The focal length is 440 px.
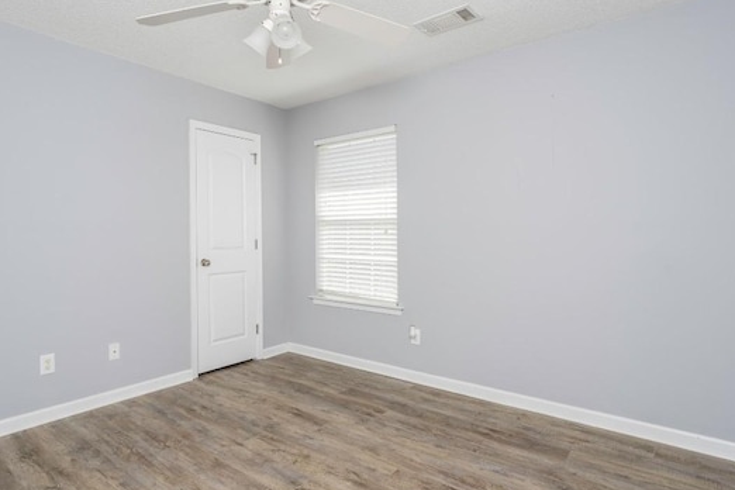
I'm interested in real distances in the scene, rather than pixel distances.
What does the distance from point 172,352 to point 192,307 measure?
40cm

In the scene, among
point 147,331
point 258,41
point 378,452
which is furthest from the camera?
point 147,331

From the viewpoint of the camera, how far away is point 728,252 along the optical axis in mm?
2552

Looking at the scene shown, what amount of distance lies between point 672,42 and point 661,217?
102 cm

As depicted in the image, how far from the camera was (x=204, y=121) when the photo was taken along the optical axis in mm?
3804

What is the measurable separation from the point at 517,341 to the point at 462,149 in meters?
1.50

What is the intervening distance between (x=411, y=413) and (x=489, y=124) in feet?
7.16

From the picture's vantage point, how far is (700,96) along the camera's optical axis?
2.62m

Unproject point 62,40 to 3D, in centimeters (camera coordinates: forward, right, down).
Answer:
(285, -210, -141)

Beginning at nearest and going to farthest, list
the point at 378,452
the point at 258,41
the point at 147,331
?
the point at 258,41 → the point at 378,452 → the point at 147,331

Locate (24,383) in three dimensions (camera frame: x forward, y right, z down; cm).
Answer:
(268, -223, 90)

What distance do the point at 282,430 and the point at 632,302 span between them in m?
2.33

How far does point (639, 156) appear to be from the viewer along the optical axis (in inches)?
110

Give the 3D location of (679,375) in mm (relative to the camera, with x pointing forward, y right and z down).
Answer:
(2686, 1809, 760)

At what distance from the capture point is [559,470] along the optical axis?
2.38 meters

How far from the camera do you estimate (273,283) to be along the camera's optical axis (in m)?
4.51

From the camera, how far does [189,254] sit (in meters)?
3.67

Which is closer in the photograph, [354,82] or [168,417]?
[168,417]

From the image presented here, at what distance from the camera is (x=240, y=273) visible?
164 inches

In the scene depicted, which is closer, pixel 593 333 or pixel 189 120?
pixel 593 333

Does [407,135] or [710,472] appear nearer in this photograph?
[710,472]

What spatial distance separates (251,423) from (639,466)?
2.27 m

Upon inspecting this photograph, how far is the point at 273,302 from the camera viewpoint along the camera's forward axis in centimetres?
451
